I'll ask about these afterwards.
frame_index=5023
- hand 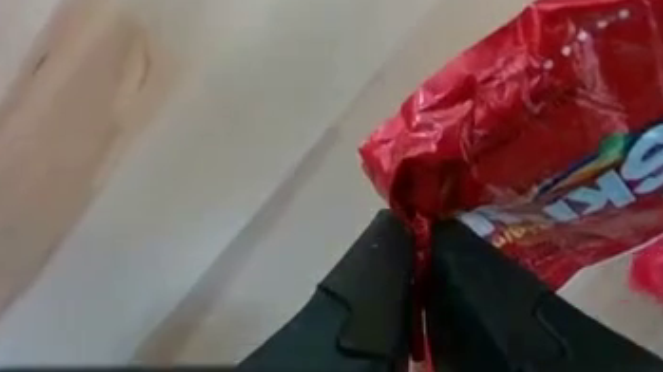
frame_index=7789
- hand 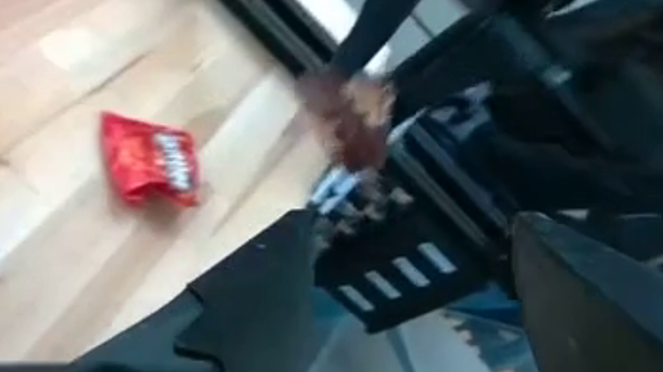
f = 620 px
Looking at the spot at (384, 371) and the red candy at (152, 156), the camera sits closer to the red candy at (152, 156).
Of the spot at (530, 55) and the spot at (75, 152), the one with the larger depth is the spot at (75, 152).
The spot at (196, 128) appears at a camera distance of 48.7 centimetres.
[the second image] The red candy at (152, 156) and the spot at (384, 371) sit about 142.6 centimetres from each other.
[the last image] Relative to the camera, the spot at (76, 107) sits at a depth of 42.3 centimetres.
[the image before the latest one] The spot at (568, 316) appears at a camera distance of 6.8 centimetres.
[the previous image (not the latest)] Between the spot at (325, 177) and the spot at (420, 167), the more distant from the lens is the spot at (325, 177).
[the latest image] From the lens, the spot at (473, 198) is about 67.8 centimetres away.
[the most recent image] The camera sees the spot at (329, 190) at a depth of 54.7 centimetres.
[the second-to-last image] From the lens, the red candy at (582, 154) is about 9.9 centimetres away.
